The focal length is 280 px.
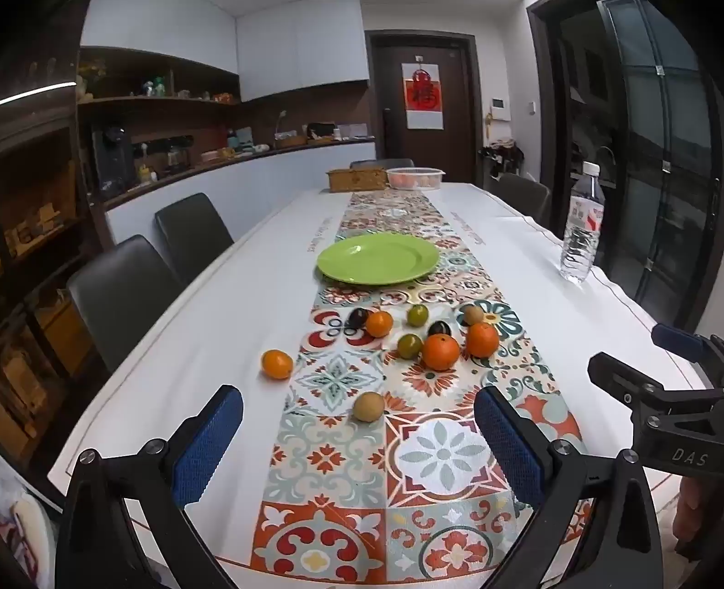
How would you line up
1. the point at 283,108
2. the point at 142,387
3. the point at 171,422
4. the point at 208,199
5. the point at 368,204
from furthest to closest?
the point at 283,108
the point at 208,199
the point at 368,204
the point at 142,387
the point at 171,422

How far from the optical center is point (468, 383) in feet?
0.866

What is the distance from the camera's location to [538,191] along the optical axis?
29.36 inches

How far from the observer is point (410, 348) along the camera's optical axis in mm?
293

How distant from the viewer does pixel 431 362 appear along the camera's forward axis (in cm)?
27.4

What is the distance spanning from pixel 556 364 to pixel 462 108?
8.735ft

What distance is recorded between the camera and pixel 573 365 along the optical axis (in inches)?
10.16

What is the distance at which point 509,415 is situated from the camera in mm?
79

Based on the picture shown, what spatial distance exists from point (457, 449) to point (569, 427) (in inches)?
4.69

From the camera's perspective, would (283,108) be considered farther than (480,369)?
Yes

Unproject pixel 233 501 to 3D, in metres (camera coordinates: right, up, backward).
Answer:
(-0.106, -0.168, -0.166)

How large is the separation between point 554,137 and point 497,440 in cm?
226.2

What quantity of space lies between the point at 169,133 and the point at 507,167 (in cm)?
253.1

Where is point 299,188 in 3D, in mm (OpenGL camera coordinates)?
(-494, 844, -2099)

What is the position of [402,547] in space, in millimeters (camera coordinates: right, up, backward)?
(29, -174, -135)

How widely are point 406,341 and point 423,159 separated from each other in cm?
251.4

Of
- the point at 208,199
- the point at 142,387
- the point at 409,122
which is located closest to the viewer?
the point at 142,387

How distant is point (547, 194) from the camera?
696 mm

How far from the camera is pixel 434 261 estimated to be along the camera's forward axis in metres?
0.461

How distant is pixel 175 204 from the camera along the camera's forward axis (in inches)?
38.26

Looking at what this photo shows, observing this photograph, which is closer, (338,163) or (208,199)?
(208,199)

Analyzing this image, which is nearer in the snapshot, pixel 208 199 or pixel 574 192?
pixel 574 192

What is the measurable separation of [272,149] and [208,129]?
0.611m
